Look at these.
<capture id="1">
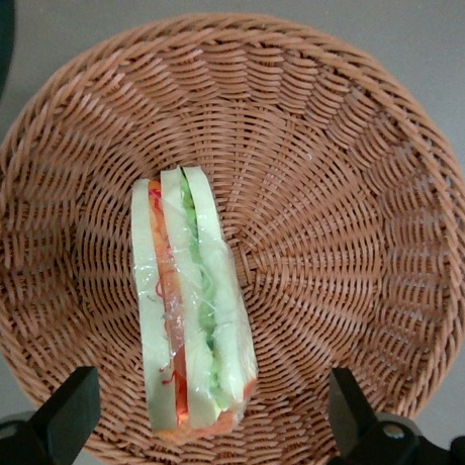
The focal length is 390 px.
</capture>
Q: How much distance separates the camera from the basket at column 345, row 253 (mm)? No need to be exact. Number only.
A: 261
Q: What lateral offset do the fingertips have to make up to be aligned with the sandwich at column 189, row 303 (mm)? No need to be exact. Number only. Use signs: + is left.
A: 15
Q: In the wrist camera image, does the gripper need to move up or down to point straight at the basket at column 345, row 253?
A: up
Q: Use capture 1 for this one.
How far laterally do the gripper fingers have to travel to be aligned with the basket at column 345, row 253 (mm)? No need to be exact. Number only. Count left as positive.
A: -79
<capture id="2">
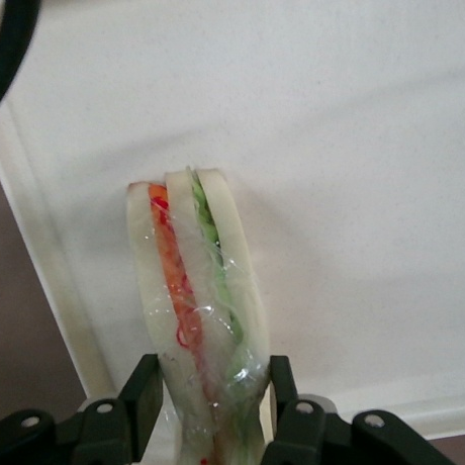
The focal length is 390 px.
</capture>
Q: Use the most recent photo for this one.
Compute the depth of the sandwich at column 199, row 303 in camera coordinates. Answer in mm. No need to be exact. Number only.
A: 152
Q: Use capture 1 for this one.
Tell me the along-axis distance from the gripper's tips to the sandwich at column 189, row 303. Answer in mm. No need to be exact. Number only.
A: 27
